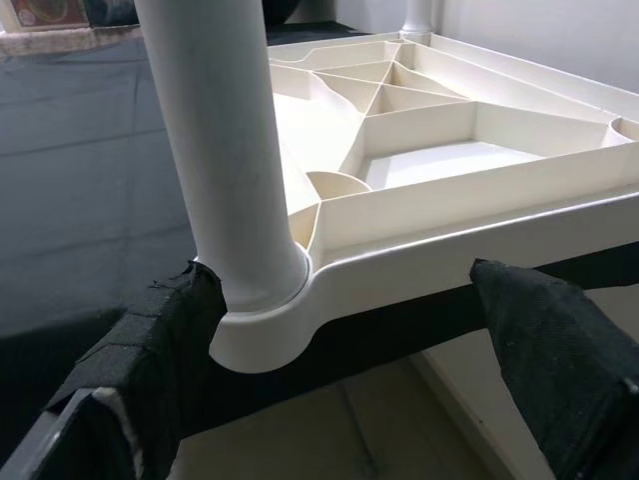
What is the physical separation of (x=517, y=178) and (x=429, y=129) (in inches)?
5.94

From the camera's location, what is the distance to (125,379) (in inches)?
2.41

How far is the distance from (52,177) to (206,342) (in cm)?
31.2

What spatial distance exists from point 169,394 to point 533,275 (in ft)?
0.248

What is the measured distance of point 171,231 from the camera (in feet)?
0.841

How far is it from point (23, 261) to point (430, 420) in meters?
0.840

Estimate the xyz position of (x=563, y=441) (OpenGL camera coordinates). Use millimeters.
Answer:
(40, -34, -69)

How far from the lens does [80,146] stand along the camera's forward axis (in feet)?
1.262

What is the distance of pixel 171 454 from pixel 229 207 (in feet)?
0.294

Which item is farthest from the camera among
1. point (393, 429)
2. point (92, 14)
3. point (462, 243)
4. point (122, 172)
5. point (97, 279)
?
point (92, 14)

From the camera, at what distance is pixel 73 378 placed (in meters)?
0.061

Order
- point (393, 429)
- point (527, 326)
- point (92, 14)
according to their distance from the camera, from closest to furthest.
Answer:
point (527, 326) → point (393, 429) → point (92, 14)

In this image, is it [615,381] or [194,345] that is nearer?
[615,381]

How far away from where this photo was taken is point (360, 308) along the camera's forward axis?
20.1cm

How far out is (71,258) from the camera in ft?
0.768

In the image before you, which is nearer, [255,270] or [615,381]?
[615,381]

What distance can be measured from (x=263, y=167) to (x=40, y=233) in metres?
0.192

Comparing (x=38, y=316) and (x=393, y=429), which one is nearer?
(x=38, y=316)

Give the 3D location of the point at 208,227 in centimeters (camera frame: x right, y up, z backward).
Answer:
(-4.5, 0.5, -15.6)

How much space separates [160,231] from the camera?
0.839 feet

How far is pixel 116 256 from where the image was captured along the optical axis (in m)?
0.235

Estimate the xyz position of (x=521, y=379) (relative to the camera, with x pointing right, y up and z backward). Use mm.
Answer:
(40, -28, -82)

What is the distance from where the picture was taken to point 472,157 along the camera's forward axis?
333 millimetres
